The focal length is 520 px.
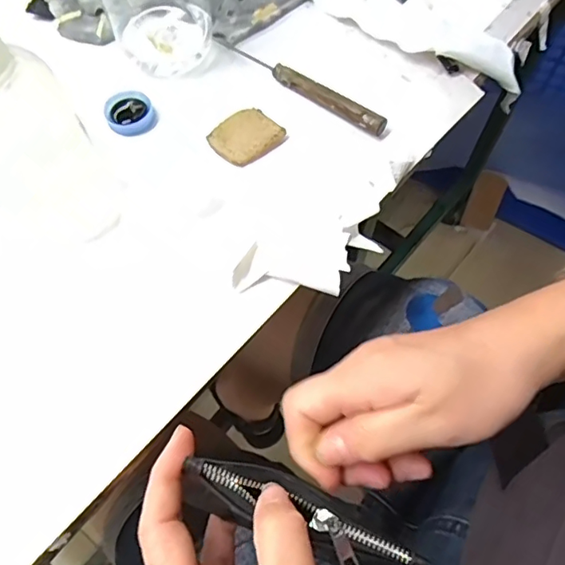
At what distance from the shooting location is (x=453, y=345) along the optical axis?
215 mm

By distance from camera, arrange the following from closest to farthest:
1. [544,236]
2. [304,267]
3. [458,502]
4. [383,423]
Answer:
1. [383,423]
2. [304,267]
3. [458,502]
4. [544,236]

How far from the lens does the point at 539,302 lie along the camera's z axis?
9.07 inches

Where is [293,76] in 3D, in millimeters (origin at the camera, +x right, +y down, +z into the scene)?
(7, -136, 343)

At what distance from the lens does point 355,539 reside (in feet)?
0.690

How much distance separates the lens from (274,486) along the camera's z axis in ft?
0.716

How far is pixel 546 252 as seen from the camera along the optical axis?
118.5 cm

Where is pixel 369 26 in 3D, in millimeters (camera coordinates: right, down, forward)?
(62, -182, 371)

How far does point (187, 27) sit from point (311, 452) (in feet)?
0.988

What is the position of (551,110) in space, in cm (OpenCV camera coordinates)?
(67.0, -42.9, 130.4)

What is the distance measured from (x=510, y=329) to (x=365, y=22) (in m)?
0.258

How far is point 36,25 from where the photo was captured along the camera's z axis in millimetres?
380

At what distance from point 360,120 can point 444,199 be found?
782 mm

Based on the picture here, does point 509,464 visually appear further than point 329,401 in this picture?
Yes

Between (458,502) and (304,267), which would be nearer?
(304,267)

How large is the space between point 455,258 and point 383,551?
111.4cm

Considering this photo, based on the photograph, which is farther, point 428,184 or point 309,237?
point 428,184

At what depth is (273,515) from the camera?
19.7cm

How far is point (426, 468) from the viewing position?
0.236m

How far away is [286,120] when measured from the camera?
0.340 metres

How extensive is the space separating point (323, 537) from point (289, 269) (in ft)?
0.438

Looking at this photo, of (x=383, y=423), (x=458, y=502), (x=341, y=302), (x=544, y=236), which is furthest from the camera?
(x=544, y=236)

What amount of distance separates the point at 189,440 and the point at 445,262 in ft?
3.662
